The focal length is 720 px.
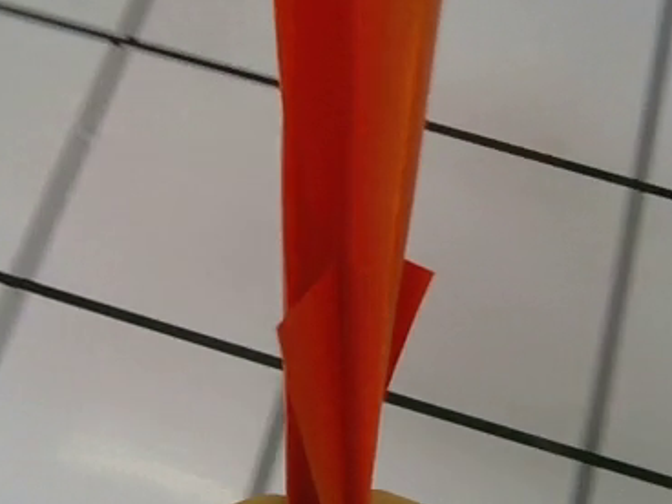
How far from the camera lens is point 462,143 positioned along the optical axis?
0.268m

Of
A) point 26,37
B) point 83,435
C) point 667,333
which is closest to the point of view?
point 83,435

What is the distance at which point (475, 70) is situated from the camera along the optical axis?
0.911ft

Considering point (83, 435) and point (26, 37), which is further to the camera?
point (26, 37)

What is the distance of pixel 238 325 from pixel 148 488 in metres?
0.059

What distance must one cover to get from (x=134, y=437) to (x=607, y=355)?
16.0 centimetres

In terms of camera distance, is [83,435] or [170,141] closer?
[83,435]

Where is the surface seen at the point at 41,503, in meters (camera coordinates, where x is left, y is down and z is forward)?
(0.094, 0.080, 0.222)

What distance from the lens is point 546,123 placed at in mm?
272

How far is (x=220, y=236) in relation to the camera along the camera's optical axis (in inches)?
9.93

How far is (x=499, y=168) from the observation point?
0.871 ft

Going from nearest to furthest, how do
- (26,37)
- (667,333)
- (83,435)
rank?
(83,435) < (667,333) < (26,37)

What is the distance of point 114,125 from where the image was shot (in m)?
0.263

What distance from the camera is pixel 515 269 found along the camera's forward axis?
25.4 centimetres

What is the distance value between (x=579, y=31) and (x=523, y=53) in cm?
2.5

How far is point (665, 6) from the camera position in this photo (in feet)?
0.953

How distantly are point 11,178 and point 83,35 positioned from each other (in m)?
0.063

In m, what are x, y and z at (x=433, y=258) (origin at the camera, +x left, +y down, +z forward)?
(-0.034, 0.002, 0.254)

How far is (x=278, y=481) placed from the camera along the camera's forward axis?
0.749ft

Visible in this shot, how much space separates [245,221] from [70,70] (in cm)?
9.1

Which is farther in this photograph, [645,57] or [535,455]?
[645,57]

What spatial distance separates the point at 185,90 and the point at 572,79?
0.481 ft

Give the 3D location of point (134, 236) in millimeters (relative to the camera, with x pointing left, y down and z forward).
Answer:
(71, -5, 251)
